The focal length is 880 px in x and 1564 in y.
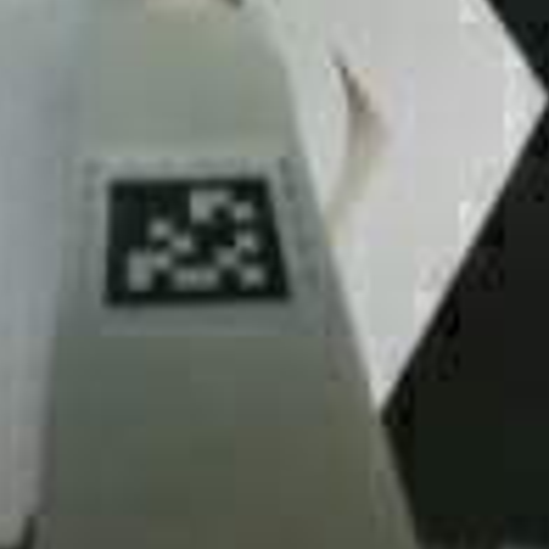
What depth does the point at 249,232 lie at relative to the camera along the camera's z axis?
0.308 ft

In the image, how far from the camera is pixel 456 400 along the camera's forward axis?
210 mm

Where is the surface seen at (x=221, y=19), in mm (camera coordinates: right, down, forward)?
(-9, -24, 149)

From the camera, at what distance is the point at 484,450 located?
21.4cm

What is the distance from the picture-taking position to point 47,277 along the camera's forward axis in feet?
0.611

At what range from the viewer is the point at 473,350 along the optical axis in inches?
8.17

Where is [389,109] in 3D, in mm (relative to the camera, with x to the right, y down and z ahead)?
(20, -17, 162)

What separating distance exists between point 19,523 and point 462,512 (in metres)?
0.102

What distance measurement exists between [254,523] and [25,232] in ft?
0.413

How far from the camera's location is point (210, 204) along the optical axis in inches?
3.81

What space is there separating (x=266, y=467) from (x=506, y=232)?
14.0cm

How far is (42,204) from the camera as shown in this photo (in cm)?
18.2

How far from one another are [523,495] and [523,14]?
0.065 meters

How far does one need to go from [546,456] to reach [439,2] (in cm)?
8.3

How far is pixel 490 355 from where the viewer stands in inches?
8.21

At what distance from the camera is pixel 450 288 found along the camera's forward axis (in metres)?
0.203

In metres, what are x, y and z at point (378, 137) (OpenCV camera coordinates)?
(0.019, -0.014, 0.163)
